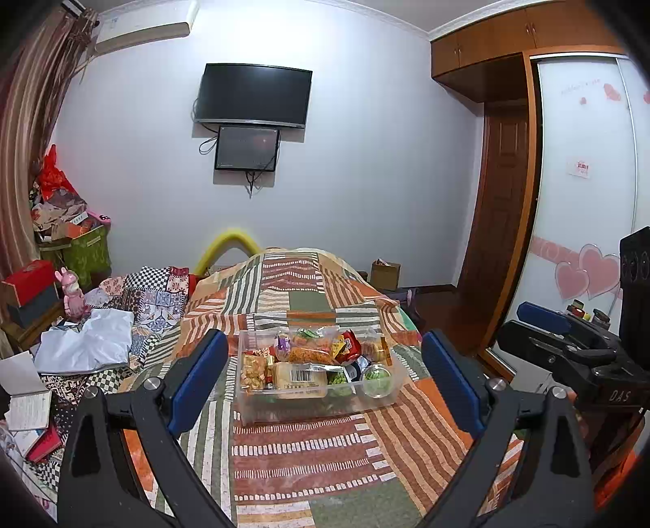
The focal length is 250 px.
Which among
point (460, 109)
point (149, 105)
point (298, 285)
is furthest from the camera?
point (460, 109)

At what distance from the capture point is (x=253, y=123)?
135.4 cm

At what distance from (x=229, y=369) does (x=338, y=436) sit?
230 mm

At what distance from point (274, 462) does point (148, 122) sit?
188.8cm

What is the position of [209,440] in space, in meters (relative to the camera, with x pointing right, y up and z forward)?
(-0.161, -0.246, 0.252)

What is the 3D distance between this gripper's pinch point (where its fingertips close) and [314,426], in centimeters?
26.9

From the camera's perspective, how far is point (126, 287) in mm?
855

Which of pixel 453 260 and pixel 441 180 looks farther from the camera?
pixel 453 260

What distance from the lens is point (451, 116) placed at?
1.80 m

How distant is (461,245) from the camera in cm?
229.8

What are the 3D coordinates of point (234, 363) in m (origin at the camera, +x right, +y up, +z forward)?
(-0.174, -0.192, 0.424)

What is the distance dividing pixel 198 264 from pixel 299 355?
1550mm

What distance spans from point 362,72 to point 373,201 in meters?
1.04

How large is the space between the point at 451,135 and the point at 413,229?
97.5 cm

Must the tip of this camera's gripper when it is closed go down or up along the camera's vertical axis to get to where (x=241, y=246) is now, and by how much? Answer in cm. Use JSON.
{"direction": "up", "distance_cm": 14.2}

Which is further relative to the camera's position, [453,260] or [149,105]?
[453,260]

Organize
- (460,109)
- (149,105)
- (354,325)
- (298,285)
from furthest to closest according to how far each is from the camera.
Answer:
(460,109), (149,105), (298,285), (354,325)

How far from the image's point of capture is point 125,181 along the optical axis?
4.068 feet

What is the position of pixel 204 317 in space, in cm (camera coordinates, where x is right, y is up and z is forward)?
(-31.0, -14.0, 57.6)

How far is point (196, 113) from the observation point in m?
1.22

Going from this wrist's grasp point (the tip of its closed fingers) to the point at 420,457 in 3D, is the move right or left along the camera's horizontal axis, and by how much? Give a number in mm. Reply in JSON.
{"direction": "right", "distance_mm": 128}

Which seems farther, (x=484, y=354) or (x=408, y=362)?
(x=484, y=354)

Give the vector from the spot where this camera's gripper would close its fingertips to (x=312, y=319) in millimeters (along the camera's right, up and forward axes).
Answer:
(-32, -102, 458)

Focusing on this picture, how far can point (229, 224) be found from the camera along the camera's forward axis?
1598 mm

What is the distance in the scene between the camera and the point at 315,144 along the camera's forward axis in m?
1.59

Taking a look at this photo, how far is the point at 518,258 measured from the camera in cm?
110.2

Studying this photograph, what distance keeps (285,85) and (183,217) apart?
3.663 ft
